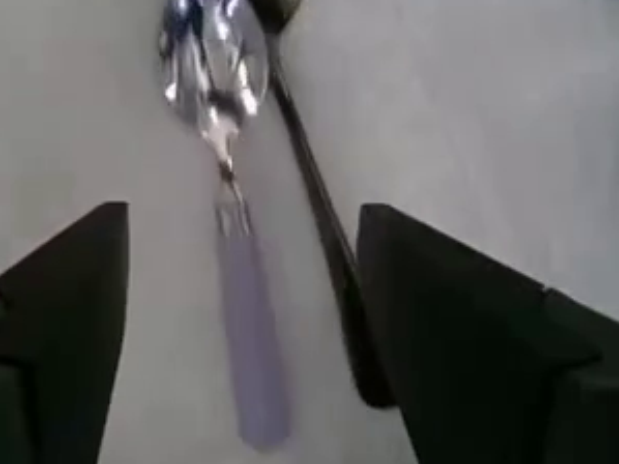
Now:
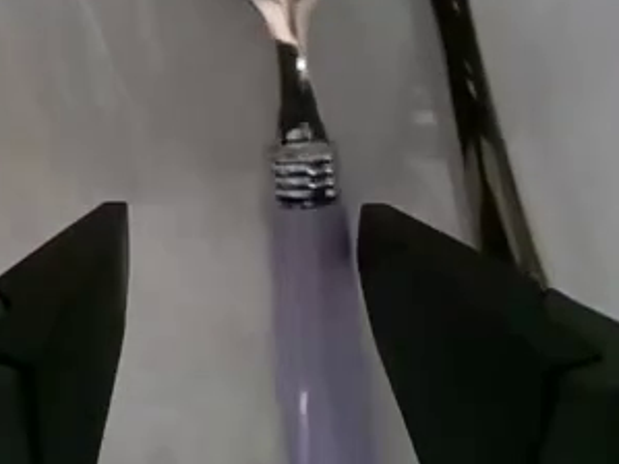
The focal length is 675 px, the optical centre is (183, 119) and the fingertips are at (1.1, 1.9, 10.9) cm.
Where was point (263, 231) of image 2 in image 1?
[212, 255]
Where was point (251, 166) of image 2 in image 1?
[209, 225]
